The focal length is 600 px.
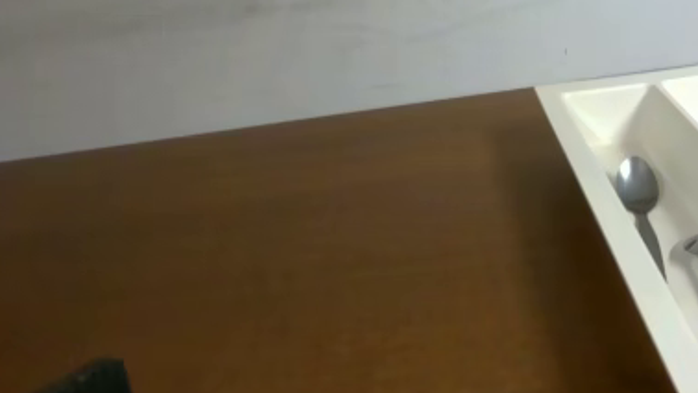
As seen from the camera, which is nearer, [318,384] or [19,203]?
[318,384]

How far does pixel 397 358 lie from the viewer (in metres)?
0.327

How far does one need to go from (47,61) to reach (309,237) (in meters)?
0.370

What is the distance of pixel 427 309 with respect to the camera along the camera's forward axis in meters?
0.356

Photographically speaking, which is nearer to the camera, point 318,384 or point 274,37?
point 318,384

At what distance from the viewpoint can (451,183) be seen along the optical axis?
46.8 cm

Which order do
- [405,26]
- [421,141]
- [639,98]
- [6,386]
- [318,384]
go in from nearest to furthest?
[318,384]
[6,386]
[639,98]
[421,141]
[405,26]

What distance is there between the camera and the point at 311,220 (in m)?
0.465

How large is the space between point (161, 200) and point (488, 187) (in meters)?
0.284

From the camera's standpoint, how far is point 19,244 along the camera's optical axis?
0.527 m

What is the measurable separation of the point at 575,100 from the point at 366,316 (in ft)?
0.801

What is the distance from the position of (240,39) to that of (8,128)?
0.903 feet

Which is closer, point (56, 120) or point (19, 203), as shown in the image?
point (19, 203)

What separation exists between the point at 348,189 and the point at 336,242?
73 mm

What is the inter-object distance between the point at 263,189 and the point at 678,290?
1.095ft

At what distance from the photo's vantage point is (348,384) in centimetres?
32.1

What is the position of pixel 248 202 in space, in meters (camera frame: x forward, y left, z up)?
(0.510, 0.081, -0.004)

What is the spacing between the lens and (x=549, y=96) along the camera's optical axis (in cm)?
46.0

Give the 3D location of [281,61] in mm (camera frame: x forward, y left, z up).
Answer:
(613, 66, 136)

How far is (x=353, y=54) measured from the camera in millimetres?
602

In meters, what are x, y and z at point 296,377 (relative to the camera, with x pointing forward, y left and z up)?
(0.334, 0.027, -0.098)

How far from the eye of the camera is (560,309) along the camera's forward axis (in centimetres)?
33.2

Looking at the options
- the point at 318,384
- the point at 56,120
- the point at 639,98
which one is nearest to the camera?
the point at 318,384
